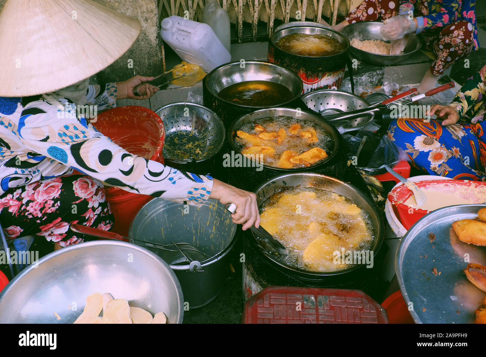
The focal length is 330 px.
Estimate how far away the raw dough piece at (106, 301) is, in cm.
157.6
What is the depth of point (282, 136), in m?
2.38
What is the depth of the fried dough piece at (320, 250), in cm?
166.8
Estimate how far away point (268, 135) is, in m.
2.35
